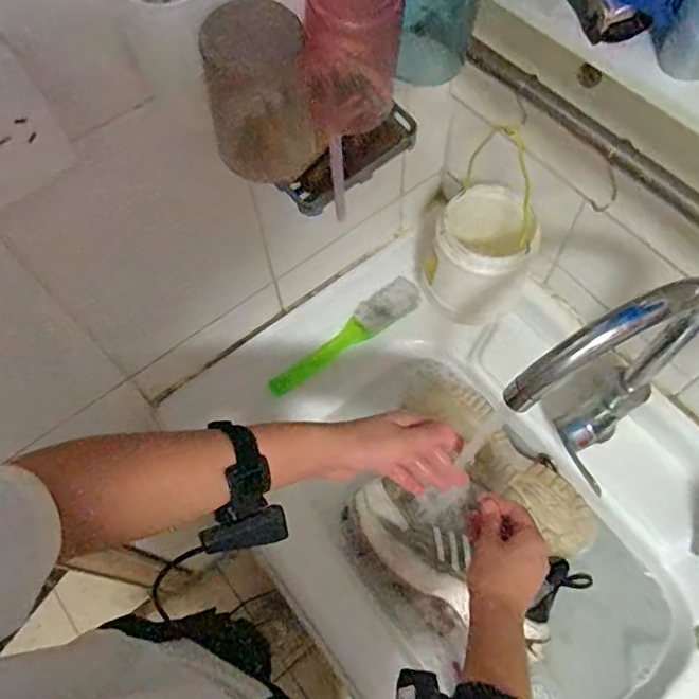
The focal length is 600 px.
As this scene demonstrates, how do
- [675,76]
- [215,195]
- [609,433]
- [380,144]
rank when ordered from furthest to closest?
[609,433] → [215,195] → [380,144] → [675,76]

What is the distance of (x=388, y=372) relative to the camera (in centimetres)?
80.2

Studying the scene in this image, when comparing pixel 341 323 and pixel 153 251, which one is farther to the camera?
pixel 341 323

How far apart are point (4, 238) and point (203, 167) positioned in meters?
0.174

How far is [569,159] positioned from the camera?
578mm

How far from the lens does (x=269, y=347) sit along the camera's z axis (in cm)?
77.3

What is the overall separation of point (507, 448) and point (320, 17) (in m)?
0.550

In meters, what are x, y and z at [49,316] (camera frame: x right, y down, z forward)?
(-0.269, -0.030, 0.534)

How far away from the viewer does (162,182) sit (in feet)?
1.659

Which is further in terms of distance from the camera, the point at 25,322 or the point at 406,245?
the point at 406,245

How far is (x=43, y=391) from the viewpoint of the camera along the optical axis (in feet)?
1.938

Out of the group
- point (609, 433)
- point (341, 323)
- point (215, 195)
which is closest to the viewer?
point (215, 195)

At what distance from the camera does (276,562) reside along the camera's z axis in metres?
0.733

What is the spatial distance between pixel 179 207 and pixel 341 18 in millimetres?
245

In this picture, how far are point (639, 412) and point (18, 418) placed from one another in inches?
27.28

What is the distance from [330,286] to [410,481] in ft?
0.988

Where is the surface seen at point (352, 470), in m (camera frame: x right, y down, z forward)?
(0.002, 0.107, 0.528)

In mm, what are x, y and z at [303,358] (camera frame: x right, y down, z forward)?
(-61, 12, 790)

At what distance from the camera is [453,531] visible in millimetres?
674

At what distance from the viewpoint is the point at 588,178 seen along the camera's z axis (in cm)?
57.9

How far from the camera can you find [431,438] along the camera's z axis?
0.542 meters

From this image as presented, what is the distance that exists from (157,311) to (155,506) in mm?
251

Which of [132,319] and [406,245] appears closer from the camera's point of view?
[132,319]
